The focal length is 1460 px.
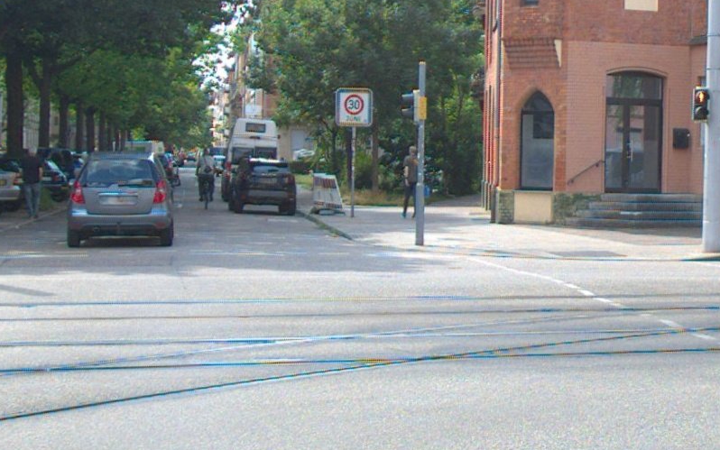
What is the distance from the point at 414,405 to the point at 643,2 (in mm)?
27094

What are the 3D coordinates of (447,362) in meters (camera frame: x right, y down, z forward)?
(0.67, 0.99, 11.15)

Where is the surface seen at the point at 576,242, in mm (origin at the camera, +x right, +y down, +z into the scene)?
(4296, 341, 28769)

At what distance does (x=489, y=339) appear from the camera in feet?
41.6

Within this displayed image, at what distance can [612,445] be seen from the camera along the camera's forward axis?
776 centimetres

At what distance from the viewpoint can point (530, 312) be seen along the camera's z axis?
48.6 feet

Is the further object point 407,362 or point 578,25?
point 578,25

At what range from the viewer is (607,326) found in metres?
13.7

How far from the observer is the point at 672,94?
3490cm

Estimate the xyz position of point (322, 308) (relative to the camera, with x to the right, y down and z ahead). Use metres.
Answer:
(-0.37, 0.82, 15.12)

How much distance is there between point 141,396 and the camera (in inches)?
369

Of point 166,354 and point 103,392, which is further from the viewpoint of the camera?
point 166,354

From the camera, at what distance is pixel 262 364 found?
10.9m

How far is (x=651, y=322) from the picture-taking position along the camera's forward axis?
13889mm

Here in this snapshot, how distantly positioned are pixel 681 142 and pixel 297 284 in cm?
1968

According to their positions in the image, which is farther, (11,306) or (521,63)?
(521,63)

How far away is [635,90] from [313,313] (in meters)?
26.9

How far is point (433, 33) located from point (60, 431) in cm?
4828

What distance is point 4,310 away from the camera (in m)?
14.6

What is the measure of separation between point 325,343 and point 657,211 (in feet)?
73.8

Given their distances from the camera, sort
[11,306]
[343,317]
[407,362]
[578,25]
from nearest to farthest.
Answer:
[407,362] < [343,317] < [11,306] < [578,25]

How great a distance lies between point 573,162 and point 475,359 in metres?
23.5

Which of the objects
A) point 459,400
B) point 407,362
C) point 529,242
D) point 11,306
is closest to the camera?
point 459,400
